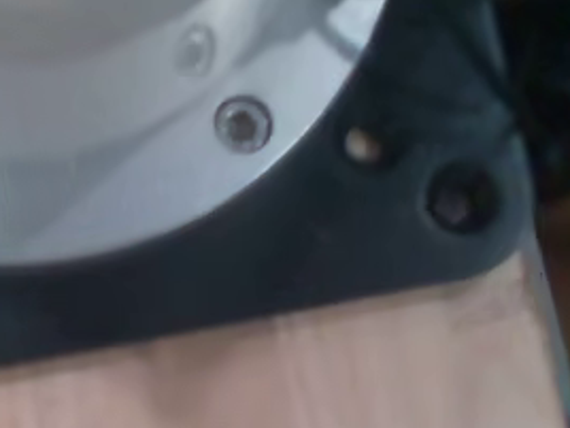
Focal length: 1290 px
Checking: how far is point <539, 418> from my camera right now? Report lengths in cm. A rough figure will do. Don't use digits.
twenty-one centimetres
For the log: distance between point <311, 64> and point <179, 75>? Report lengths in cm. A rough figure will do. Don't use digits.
two centimetres
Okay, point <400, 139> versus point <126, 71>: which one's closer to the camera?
point <126, 71>
